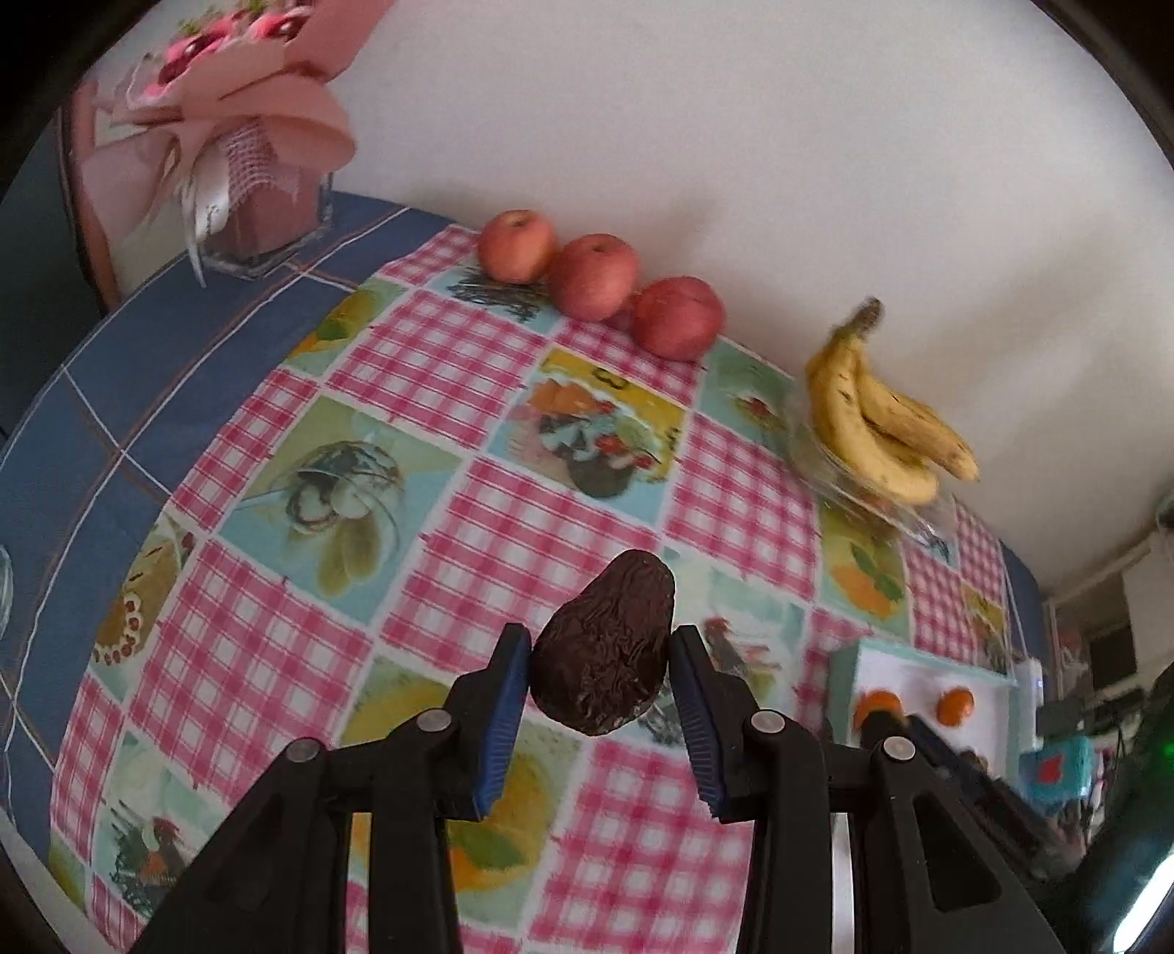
Of the orange seen at <955, 707> and the dark wrinkled avocado, the one sitting further away is the orange.
The estimated width of the dark wrinkled avocado is 34 millimetres.
